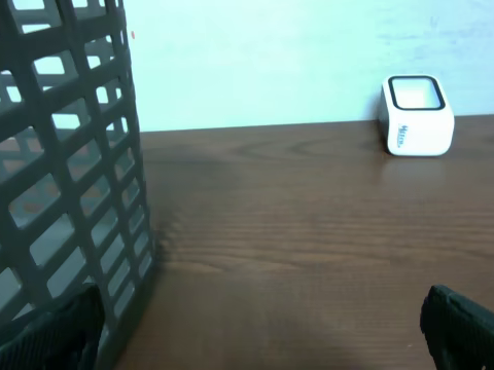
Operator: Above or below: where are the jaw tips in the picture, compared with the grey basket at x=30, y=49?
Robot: below
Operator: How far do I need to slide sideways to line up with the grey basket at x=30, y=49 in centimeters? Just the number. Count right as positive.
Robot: -9.0
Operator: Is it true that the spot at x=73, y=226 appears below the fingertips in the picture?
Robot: no
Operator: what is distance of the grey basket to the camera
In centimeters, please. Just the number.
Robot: 13.1
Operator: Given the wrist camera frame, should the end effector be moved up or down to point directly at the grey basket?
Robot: up
